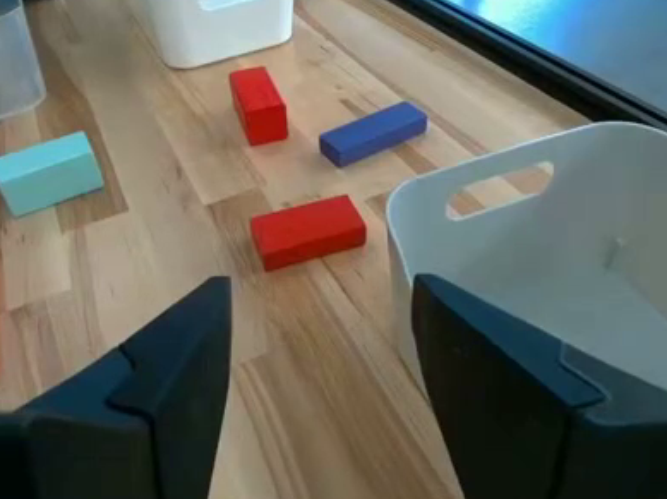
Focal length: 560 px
Q: Claim one: the teal block @ (x=47, y=174) sits left of the red block @ (x=318, y=228). Claim two: the teal block @ (x=47, y=174) sits right of the red block @ (x=318, y=228). Which claim is false, the second claim or the first claim?
A: The second claim
Q: If you cut the photo vertically between the teal block @ (x=47, y=174) and the red block @ (x=318, y=228), would the red block @ (x=318, y=228) be on the right-hand piece?
A: Yes
